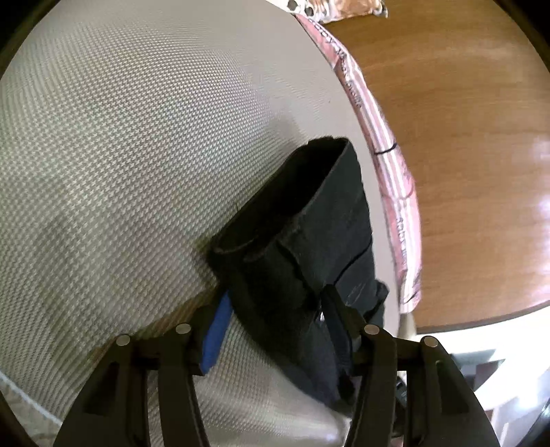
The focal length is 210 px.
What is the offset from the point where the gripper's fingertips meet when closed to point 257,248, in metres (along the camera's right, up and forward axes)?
(-0.008, 0.027, -0.028)

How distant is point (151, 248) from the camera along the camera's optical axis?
0.087 metres

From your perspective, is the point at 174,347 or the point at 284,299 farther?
the point at 284,299

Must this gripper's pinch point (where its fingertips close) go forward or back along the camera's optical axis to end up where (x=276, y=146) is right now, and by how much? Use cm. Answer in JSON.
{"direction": "forward", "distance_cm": 4.6}

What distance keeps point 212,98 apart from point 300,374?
8.33 inches

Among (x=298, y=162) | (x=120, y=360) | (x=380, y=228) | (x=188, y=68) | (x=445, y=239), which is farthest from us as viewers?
(x=445, y=239)

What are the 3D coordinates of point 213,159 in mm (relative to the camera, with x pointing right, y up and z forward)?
(-39, 45, 122)

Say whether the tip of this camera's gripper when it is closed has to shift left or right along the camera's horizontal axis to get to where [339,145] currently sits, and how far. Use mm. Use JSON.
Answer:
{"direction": "right", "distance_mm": 56}

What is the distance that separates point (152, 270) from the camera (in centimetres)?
8.7

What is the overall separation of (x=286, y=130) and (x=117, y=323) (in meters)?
0.204

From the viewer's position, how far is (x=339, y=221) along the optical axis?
0.486ft

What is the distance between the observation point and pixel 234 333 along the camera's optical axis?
11.5 cm

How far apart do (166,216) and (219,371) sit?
91 millimetres

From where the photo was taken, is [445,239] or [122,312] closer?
[122,312]

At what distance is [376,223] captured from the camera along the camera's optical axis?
44.1 centimetres

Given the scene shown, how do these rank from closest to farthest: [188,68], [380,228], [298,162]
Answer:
[188,68] < [298,162] < [380,228]

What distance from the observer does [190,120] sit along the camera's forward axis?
4.30 inches

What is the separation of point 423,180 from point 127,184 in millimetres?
778

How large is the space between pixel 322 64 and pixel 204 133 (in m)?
0.384

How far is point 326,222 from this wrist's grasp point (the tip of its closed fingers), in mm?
52

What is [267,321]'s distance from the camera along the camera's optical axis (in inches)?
4.42

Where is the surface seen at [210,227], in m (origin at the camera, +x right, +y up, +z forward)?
(-0.037, 0.003, 0.117)

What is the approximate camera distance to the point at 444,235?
631mm

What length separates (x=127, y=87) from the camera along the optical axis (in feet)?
0.238

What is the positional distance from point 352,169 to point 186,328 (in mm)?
159

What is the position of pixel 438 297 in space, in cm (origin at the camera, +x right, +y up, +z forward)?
(79.8, -31.7, 77.9)

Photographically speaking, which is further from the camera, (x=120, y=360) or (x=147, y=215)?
(x=147, y=215)
